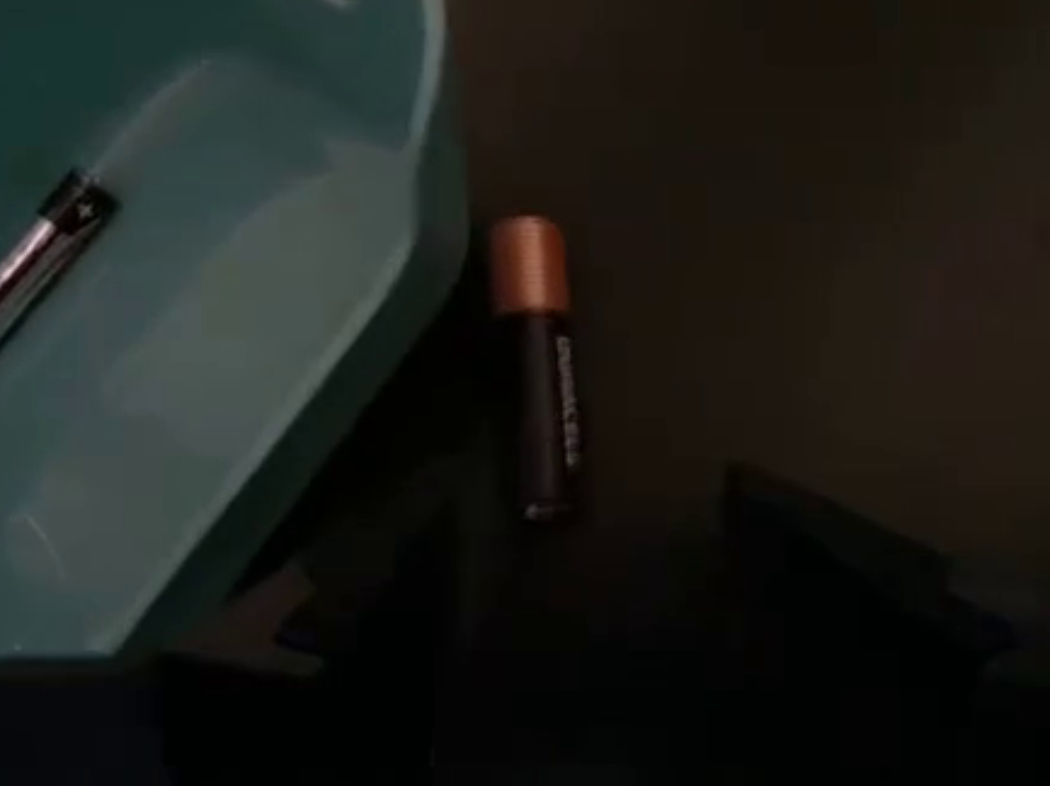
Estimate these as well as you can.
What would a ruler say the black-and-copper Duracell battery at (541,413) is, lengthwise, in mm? About 52 millimeters.
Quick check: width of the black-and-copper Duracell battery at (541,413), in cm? About 1.2 centimeters.
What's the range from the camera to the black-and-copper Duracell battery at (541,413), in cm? About 13.1 centimeters.
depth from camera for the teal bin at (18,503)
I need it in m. About 0.146 meters.
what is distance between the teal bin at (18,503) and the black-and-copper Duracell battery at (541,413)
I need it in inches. About 3.9 inches.
